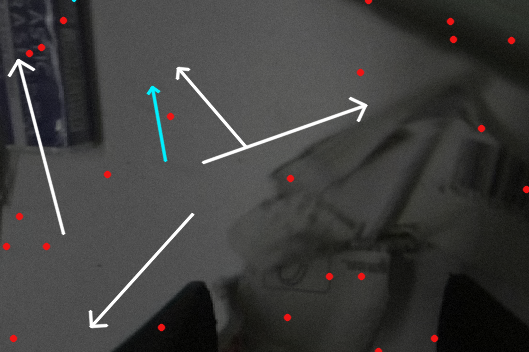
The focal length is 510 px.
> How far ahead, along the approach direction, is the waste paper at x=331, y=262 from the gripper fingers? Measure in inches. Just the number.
0.4
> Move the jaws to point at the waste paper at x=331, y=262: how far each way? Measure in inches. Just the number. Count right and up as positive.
0.0, 0.4
